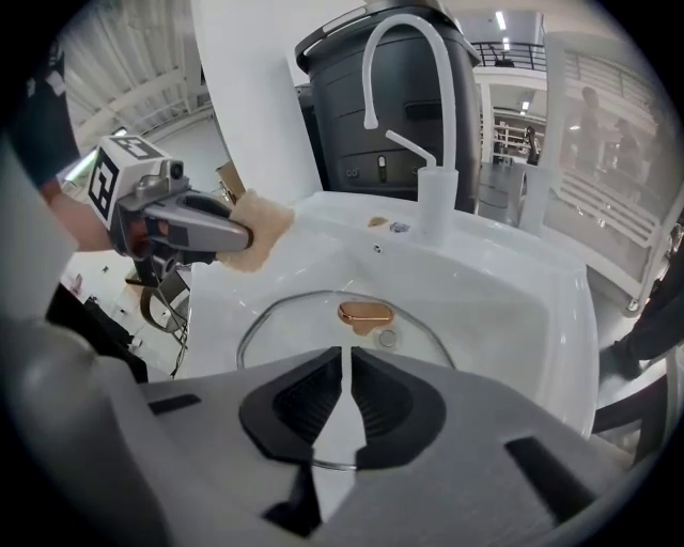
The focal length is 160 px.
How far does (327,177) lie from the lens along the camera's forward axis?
0.602m

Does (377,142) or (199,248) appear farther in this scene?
(377,142)

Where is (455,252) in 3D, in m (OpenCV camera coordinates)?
(0.168, -0.025, 0.218)

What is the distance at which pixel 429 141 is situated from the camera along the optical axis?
1.105ft

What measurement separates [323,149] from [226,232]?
59.3 cm

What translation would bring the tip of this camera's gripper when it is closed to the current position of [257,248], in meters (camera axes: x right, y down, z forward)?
(-0.083, -0.074, 0.043)

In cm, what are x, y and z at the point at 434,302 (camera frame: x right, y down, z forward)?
(15.8, 6.1, 26.3)

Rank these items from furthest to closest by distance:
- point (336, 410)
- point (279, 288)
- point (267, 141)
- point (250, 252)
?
1. point (267, 141)
2. point (279, 288)
3. point (336, 410)
4. point (250, 252)

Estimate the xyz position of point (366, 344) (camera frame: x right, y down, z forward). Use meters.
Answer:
(0.041, 0.154, 0.308)

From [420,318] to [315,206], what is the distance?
44.7cm

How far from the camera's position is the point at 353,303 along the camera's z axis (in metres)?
0.206

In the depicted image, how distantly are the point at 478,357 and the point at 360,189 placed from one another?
578mm

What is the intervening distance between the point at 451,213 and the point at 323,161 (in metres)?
0.554

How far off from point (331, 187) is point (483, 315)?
0.639m

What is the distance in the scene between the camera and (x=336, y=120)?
42.7 centimetres

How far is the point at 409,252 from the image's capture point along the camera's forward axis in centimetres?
26.5

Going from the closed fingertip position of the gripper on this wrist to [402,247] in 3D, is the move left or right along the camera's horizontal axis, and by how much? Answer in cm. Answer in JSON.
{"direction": "right", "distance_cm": 10.6}

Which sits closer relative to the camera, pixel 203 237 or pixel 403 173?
pixel 203 237

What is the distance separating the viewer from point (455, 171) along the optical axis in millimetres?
172

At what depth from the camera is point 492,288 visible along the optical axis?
17.5cm

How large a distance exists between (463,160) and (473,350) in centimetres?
45.3

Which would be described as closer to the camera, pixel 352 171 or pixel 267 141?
pixel 267 141

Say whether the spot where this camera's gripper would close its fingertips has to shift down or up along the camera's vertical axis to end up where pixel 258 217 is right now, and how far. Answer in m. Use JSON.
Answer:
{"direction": "up", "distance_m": 0.101}

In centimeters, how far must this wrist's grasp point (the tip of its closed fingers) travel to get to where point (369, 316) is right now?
8.9

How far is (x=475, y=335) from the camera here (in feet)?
0.695

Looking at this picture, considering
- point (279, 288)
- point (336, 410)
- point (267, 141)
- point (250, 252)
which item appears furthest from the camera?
point (267, 141)

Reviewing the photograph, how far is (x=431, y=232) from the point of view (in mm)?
228
